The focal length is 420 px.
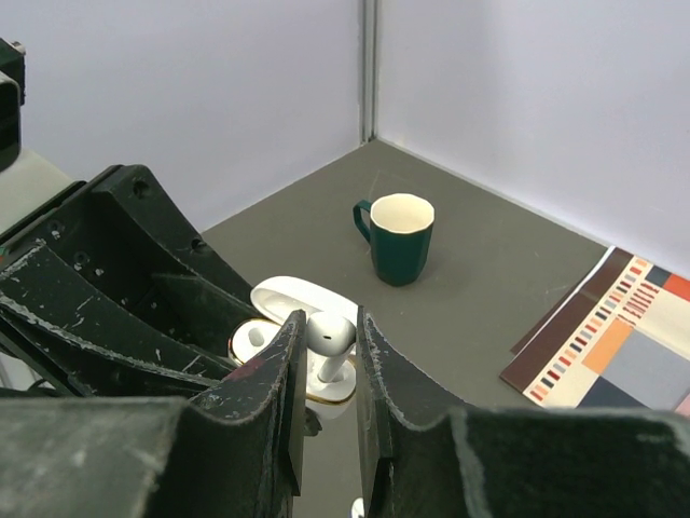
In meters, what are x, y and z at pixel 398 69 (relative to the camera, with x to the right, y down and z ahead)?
(0.104, -0.375, 0.819)

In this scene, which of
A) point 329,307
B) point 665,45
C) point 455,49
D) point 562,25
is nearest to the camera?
point 329,307

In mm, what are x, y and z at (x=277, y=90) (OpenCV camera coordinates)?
(-117, -300, 733)

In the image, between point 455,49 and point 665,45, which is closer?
point 665,45

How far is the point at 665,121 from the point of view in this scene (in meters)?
0.552

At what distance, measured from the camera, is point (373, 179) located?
81.0 cm

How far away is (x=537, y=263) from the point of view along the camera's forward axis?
25.03 inches

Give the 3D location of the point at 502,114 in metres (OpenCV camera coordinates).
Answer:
(0.268, -0.250, 0.711)

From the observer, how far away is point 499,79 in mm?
685

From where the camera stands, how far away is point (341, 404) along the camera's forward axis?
161mm

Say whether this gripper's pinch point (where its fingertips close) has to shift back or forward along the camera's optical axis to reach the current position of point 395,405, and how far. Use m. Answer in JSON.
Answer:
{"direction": "back", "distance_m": 0.077}

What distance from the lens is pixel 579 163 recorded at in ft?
2.157

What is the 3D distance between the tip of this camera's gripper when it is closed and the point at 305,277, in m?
0.482

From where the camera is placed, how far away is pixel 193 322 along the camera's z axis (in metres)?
0.195

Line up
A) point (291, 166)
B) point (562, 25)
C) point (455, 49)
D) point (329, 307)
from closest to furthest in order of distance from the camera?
1. point (329, 307)
2. point (562, 25)
3. point (455, 49)
4. point (291, 166)

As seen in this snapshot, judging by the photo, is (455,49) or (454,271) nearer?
(454,271)

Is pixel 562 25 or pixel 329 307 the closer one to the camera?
pixel 329 307

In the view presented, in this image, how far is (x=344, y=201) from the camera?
760 mm

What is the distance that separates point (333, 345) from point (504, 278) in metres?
0.531

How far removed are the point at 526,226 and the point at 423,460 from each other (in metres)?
0.725

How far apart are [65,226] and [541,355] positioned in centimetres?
52.2

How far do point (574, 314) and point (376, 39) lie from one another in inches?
23.98

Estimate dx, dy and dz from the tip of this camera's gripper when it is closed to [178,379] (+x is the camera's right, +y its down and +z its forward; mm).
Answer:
(-59, 24, 10)

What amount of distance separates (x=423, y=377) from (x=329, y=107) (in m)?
0.822

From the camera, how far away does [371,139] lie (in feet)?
3.123

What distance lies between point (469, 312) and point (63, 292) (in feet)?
1.679

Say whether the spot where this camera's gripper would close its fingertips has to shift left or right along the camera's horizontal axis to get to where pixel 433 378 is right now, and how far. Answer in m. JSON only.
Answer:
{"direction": "right", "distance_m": 0.111}
